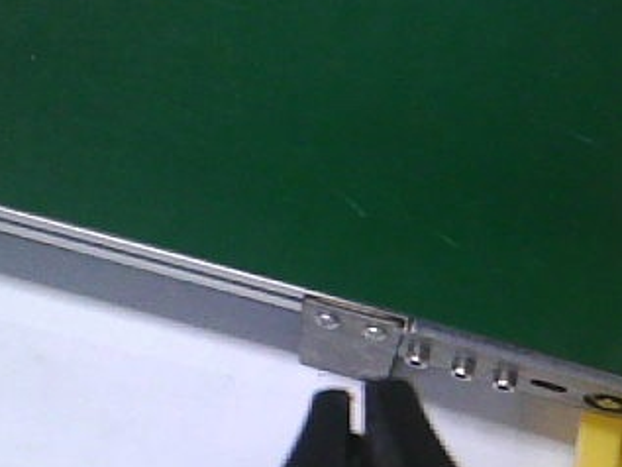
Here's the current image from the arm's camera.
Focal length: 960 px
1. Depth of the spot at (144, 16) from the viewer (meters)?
0.339 meters
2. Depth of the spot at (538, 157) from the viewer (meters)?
0.323 meters
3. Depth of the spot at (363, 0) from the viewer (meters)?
0.345 meters
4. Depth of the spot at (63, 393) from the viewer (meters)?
0.357 meters
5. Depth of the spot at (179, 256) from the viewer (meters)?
0.305 meters
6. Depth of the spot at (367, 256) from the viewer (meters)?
0.307 meters
